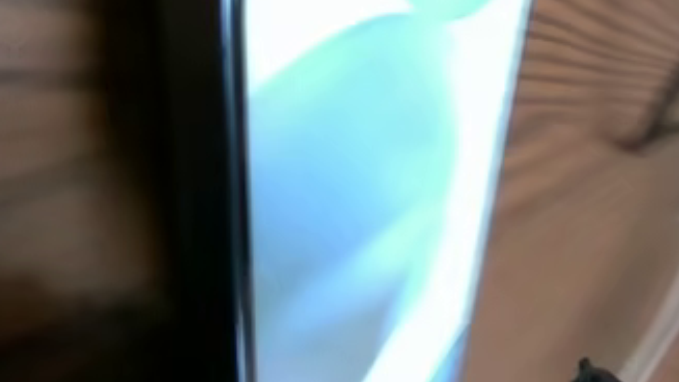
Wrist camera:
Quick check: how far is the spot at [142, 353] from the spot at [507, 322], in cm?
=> 14.3 centimeters.
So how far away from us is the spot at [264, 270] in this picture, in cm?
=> 7.8 centimeters.
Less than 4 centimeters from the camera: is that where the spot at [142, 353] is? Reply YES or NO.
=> NO.
